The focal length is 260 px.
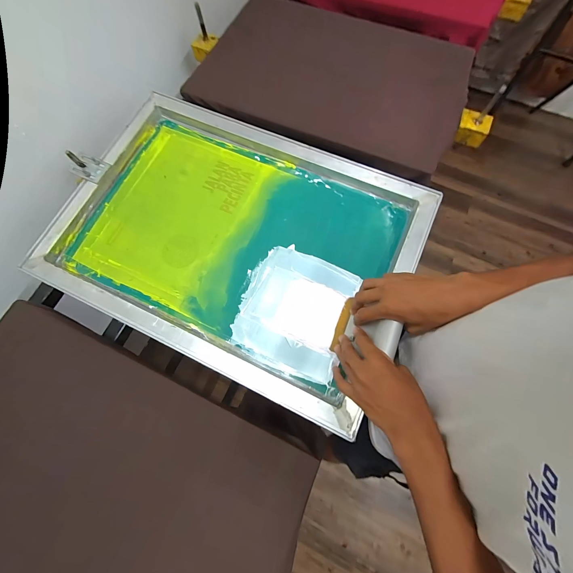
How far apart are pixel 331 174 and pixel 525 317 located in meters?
0.418

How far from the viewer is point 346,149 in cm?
57.1

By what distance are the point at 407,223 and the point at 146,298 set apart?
0.525m

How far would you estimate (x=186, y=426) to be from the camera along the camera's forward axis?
1.861 feet

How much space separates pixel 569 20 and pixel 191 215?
2129 mm

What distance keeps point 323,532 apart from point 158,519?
3.293ft

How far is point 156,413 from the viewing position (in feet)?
1.853

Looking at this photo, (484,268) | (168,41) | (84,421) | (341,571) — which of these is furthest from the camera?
(484,268)

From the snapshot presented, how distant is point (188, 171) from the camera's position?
560mm

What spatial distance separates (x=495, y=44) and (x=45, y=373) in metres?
2.370

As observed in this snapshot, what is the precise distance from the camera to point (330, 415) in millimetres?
401

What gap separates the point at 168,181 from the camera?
1.815 feet

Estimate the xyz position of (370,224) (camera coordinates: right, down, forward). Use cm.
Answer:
(16.5, -12.2, 51.4)

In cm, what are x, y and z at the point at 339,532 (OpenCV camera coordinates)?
(21.9, 102.4, 108.6)

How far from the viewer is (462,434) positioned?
246mm

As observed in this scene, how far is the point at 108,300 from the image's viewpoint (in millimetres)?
466

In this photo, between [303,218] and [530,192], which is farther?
[530,192]

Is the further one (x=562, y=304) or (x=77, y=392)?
(x=77, y=392)

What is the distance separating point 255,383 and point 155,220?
1.236 ft

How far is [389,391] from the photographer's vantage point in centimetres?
29.8

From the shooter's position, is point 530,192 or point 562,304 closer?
point 562,304

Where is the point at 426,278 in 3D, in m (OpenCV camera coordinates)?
(0.181, -0.010, 0.337)

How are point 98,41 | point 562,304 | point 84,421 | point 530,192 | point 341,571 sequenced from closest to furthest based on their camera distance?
point 562,304
point 84,421
point 98,41
point 341,571
point 530,192
